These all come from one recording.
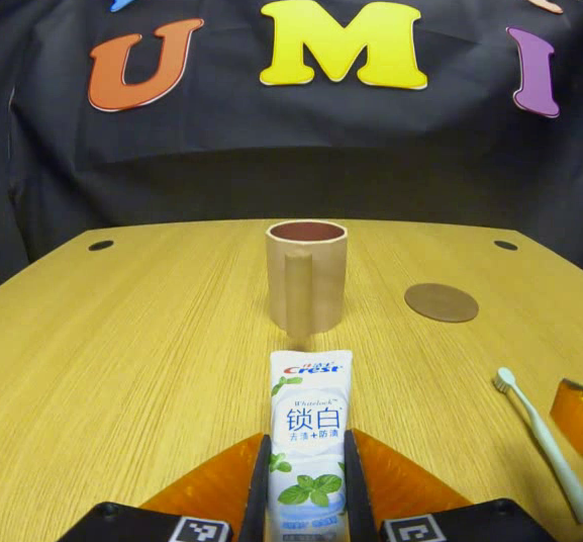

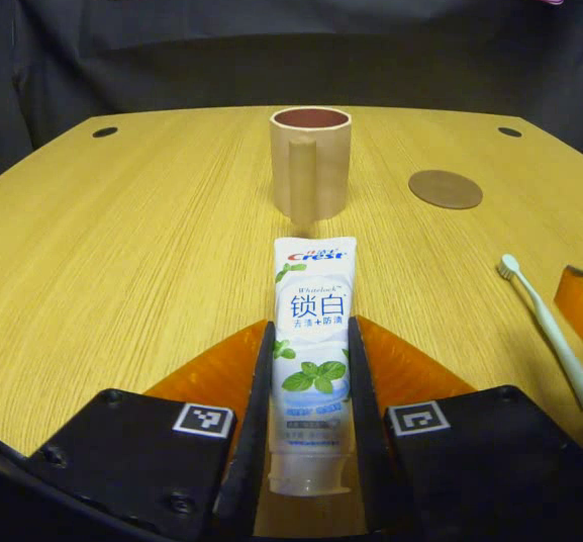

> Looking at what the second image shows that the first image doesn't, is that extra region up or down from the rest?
down
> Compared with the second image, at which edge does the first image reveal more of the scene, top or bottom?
top
